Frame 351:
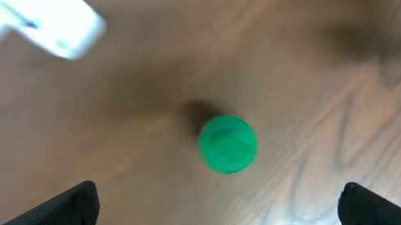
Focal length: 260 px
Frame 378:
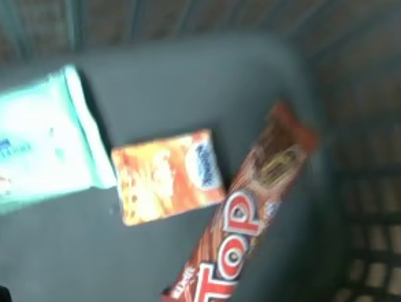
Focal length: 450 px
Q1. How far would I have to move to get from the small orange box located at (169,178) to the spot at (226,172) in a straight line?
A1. 5.8 cm

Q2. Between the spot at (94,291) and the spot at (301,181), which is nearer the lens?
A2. The spot at (94,291)

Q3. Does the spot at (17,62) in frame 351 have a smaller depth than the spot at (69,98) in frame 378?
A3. Nope

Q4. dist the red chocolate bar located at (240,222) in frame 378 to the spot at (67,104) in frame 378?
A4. 15.1 cm

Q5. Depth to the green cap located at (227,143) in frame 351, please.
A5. 29.4 cm

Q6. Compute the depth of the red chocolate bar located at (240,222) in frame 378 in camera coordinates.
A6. 33.6 cm

